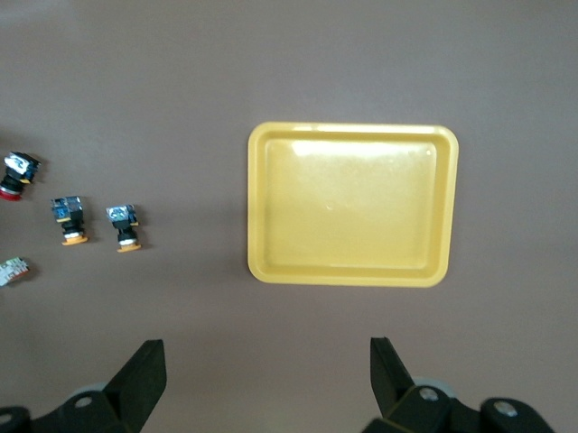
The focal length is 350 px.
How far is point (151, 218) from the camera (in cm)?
60.7
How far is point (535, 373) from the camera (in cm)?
62.3
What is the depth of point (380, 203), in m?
0.59
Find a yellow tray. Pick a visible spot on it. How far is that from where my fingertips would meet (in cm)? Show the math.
Where the fingertips would meet: at (268, 345), depth ≈ 16.4 cm
Yellow tray: at (352, 200), depth ≈ 59.1 cm
Ahead = object depth - fingertip depth = 59.1 - 16.4 = 42.7 cm
Right of the fingertips ≈ 11.5 cm
Down from the fingertips ≈ -8.9 cm
Total distance = √(ahead² + right² + down²) = √(42.7² + 11.5² + (-8.9)²) = 45.1 cm
